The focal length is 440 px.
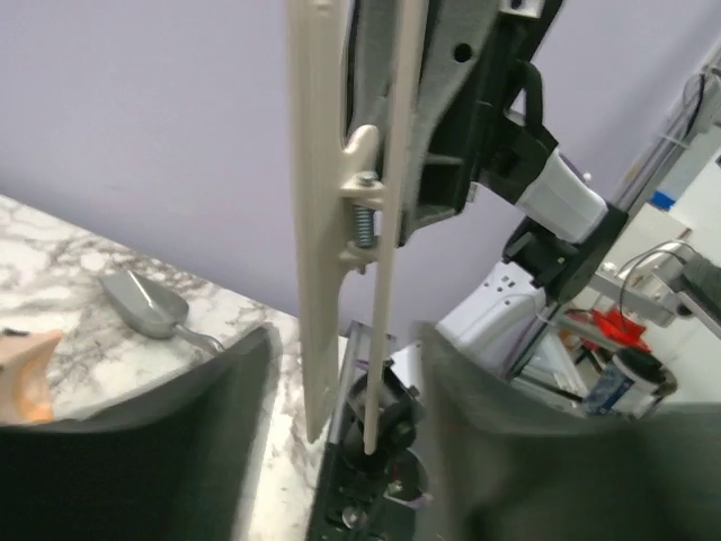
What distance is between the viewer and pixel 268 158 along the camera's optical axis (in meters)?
0.72

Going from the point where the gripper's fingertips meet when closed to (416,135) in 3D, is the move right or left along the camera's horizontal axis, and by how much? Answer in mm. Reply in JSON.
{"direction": "right", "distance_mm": 26}

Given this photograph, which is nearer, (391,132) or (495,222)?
(391,132)

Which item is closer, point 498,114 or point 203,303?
point 498,114

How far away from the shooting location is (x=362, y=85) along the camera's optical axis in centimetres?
15.8

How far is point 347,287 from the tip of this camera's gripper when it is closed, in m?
0.67

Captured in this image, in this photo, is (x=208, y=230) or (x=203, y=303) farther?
(x=208, y=230)

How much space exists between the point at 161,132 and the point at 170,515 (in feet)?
2.51

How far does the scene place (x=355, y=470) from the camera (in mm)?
552

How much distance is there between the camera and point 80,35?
66.3 centimetres

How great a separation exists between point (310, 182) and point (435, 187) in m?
0.10

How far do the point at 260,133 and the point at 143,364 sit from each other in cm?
38.5

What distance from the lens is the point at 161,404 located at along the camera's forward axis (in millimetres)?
79

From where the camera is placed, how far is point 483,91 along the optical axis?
18.5 cm

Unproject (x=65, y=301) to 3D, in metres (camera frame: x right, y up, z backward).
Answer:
(-0.414, -0.035, -0.605)

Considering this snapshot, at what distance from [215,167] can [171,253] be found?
0.19m

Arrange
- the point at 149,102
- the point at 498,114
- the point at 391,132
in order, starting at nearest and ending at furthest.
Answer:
the point at 391,132 → the point at 498,114 → the point at 149,102

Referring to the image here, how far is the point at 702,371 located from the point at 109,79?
2.83 metres

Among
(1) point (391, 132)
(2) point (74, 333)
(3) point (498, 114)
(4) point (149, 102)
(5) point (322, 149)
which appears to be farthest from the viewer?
(4) point (149, 102)

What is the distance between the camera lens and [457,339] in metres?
0.51

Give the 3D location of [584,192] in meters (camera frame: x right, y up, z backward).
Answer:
(0.212, 0.081, -0.424)

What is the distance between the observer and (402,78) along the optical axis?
0.15 metres

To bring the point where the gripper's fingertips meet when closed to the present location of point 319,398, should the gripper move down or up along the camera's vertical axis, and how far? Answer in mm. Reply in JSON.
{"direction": "down", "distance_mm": 18}

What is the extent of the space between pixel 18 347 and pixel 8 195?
0.62 m

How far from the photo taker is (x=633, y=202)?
66.3 cm

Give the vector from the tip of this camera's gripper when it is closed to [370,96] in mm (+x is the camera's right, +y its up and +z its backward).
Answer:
(9, 82, -7)

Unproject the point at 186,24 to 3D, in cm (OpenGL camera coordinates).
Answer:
(-26.1, 36.9, -64.0)
